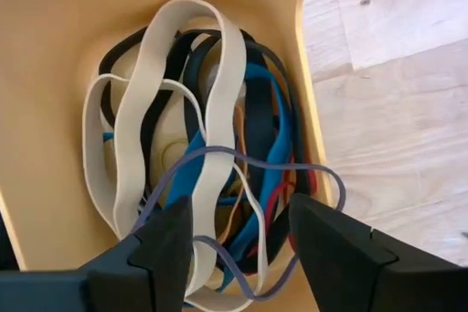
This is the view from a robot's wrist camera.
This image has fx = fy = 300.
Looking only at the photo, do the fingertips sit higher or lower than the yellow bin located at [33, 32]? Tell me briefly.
In the photo, the fingertips appear lower than the yellow bin located at [33, 32].

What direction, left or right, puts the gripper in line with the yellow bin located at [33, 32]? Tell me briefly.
Left, I think.

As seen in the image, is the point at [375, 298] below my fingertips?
Yes.

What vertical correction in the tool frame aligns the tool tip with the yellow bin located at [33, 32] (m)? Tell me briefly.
Just 0.061 m up.

